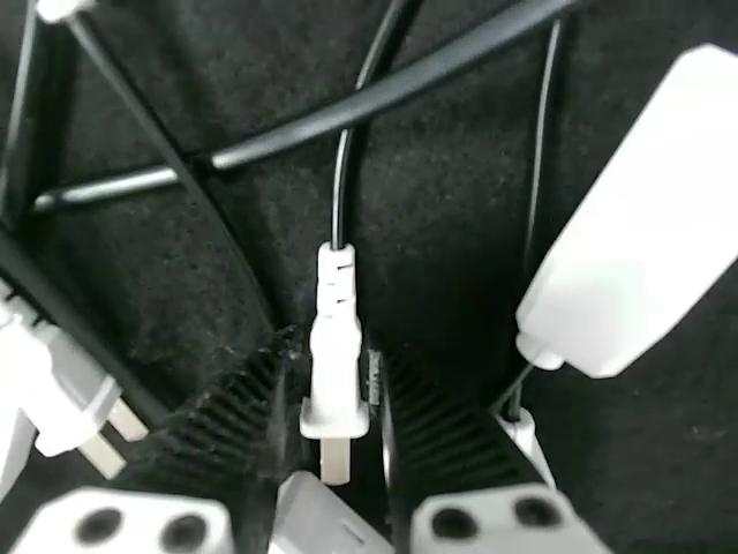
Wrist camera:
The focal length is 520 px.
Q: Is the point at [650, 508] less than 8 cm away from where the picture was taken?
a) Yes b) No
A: b)
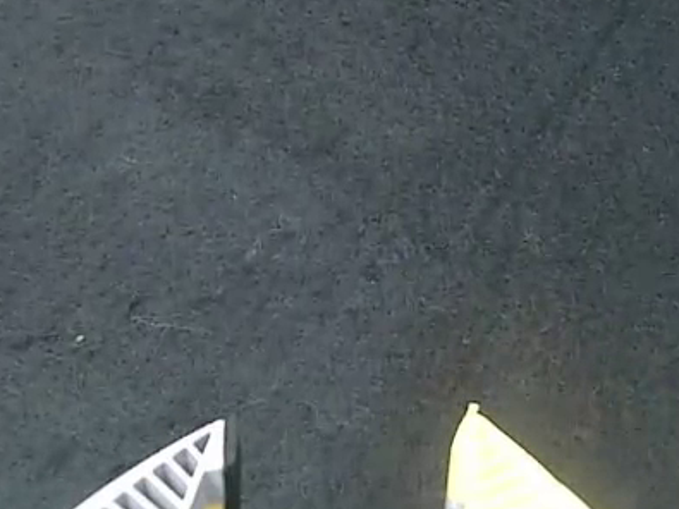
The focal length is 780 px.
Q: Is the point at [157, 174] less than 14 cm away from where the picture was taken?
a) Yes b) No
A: b)
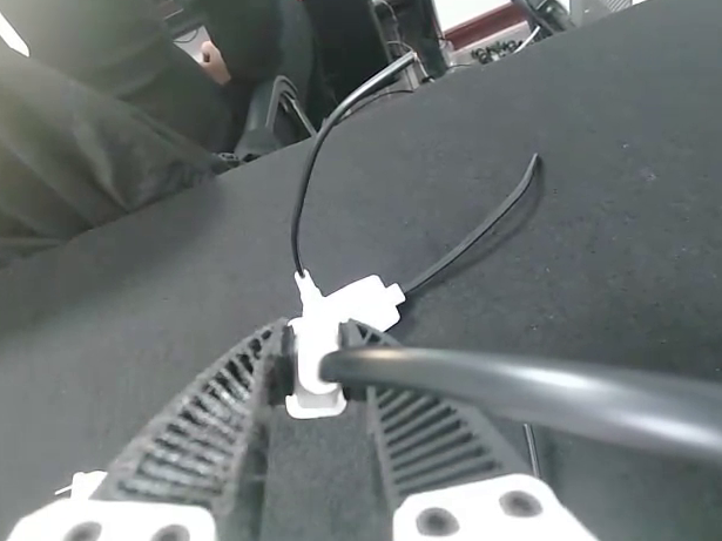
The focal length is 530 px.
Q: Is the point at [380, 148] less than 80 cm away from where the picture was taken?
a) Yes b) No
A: a)
